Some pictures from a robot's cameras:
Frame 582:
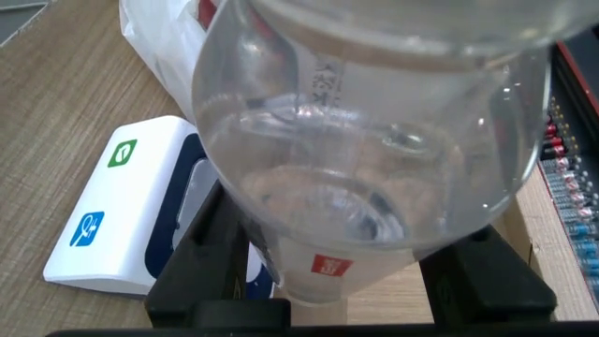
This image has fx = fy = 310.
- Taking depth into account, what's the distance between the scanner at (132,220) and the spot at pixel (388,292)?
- 371 mm
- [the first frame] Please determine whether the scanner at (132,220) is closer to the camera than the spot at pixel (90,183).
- yes
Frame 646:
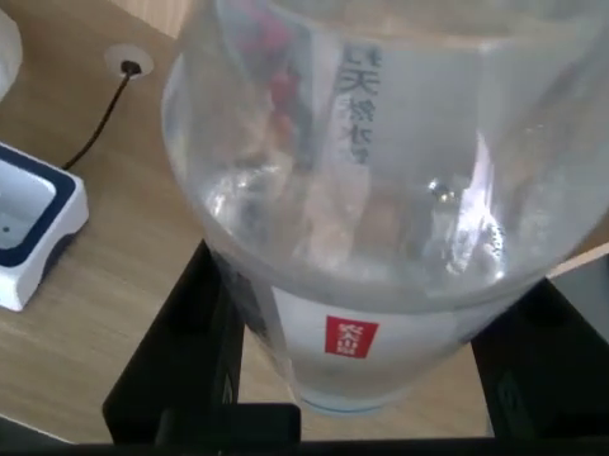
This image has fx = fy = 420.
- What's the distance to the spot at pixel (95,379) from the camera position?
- 359 mm
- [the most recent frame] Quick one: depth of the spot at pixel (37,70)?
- 464 mm
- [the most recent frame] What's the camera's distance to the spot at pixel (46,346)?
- 355 mm
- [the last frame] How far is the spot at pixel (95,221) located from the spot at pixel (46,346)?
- 127 mm
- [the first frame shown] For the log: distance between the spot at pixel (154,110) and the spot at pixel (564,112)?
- 1780 mm
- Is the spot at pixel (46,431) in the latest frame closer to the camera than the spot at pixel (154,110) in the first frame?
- no
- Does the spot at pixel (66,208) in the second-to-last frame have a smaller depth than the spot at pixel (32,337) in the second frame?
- yes
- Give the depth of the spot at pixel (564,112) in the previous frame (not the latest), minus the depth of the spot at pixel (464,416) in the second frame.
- 878 mm
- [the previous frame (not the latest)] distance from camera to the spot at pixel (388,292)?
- 417 mm
